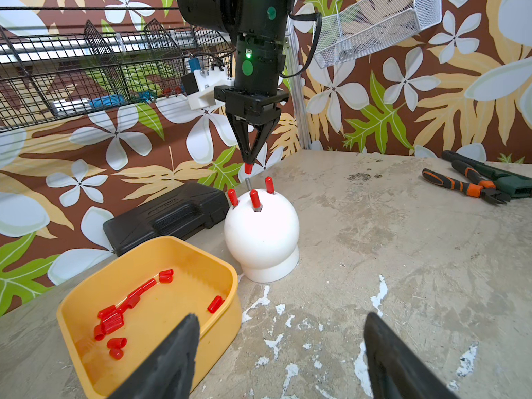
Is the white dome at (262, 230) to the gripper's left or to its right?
left

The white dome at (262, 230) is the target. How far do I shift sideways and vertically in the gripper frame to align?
left: 1.1in, down: 3.5in

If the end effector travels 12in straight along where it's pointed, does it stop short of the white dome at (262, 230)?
no

